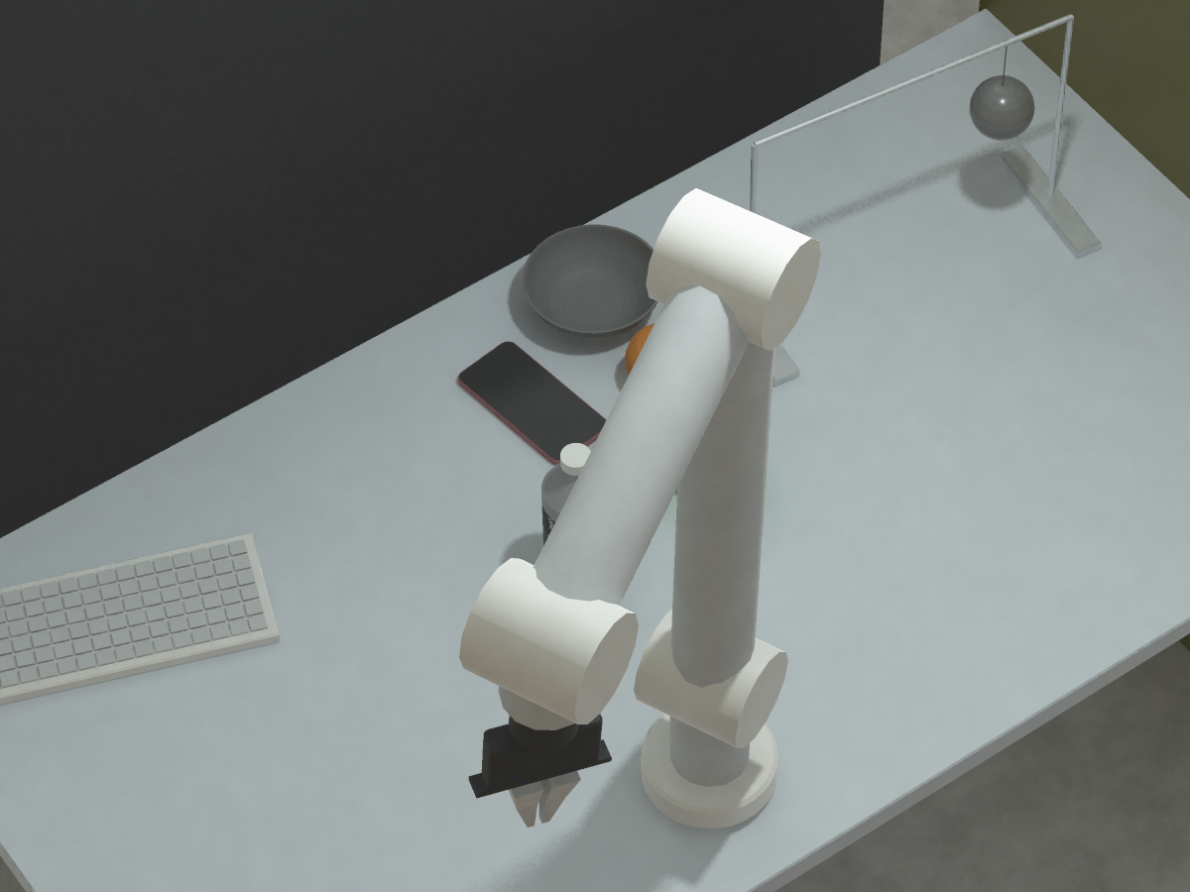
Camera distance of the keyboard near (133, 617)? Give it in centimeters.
384

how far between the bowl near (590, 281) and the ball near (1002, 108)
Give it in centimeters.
47

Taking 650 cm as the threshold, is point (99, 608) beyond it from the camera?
No.

